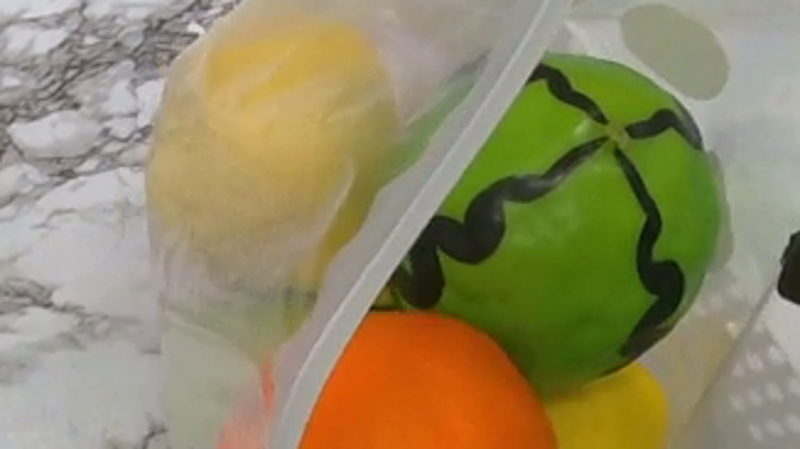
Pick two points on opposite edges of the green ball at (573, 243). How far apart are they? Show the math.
True size ≈ 6.2 cm
Edges: (504, 345), (673, 98)
Apparent size = √((673 − 504)² + (345 − 98)²) = 299 px
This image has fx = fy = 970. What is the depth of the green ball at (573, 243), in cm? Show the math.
Depth = focal length × true size ÷ apparent size = 970 × 6.2 ÷ 299 = 20.1 cm
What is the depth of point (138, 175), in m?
0.44
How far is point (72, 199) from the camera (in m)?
0.43
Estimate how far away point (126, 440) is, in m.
0.41
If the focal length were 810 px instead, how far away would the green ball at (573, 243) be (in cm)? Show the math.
Depth = focal length × true size ÷ apparent size = 810 × 6.2 ÷ 299 = 16.8 cm
